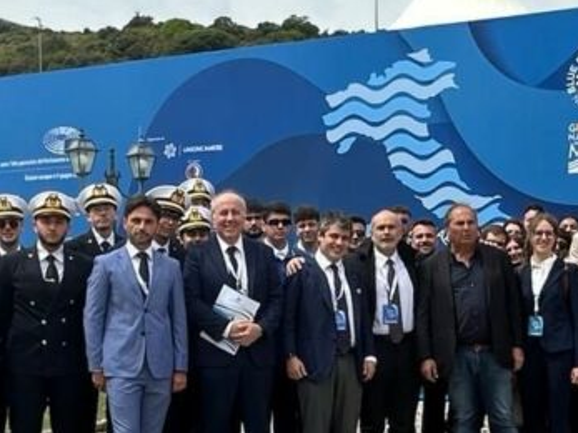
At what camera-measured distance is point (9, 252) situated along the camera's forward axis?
6.11m

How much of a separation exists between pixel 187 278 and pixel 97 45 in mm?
44880

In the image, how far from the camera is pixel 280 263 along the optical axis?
6.02m

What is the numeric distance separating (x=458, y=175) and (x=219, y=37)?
25340mm

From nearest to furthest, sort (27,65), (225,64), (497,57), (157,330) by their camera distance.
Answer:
(157,330) < (497,57) < (225,64) < (27,65)

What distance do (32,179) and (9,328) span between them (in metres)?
9.61

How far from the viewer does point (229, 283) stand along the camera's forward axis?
18.8ft

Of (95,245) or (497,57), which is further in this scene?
(497,57)

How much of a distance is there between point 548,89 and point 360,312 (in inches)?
207

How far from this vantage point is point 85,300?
557 centimetres

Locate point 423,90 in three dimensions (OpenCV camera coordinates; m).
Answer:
(1.48, -1.38, 11.23)

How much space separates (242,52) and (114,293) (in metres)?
7.70

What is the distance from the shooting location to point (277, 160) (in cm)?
1250

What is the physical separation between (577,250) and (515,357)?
0.91 metres

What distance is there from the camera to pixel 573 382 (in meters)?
6.08

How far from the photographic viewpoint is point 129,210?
218 inches

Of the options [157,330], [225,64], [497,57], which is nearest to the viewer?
[157,330]

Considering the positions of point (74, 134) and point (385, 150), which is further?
point (74, 134)

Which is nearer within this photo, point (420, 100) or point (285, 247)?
point (285, 247)

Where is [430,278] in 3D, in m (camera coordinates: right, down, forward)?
(0.86, 0.38, 6.19)

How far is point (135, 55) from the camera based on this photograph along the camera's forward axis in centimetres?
3869

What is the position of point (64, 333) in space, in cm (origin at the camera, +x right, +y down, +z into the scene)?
(-124, 65, 559)

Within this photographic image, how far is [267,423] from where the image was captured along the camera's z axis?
5.81m
